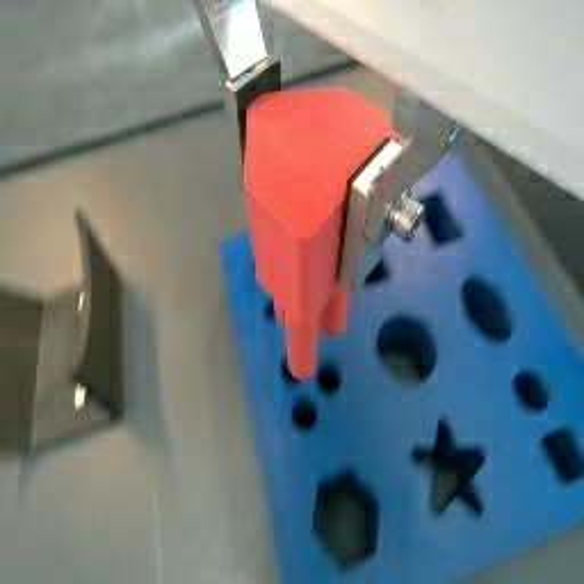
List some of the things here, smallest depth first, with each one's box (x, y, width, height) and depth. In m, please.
- blue shape sorting board: [221, 153, 363, 431], 0.259 m
- metal bracket: [0, 217, 123, 235], 0.330 m

